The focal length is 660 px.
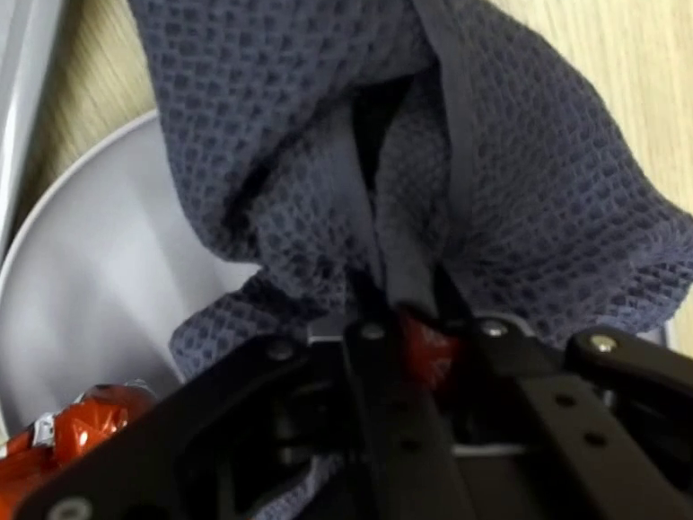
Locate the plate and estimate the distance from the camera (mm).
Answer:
[91,277], 248 mm

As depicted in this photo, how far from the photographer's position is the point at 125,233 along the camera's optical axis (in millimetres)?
241

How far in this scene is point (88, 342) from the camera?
0.859 feet

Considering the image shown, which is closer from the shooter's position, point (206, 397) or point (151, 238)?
point (206, 397)

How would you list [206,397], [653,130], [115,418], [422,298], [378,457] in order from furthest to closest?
[653,130]
[115,418]
[422,298]
[206,397]
[378,457]

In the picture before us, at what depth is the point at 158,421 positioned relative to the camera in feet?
0.330

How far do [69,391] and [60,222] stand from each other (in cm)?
8.1

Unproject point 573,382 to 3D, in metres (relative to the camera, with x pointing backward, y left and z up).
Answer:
(-0.105, -0.034, -0.019)

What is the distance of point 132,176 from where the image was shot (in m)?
0.228

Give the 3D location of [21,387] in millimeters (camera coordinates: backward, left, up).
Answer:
(-262, 135, -53)

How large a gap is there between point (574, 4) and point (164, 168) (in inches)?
5.77

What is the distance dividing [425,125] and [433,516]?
10.2cm

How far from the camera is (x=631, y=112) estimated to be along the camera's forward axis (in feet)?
0.760

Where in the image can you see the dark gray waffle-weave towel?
(531, 168)

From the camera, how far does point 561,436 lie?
0.302ft

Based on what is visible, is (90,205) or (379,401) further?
(90,205)

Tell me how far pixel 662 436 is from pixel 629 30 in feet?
0.487

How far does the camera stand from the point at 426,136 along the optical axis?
15.8cm

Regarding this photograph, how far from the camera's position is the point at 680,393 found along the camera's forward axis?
114mm
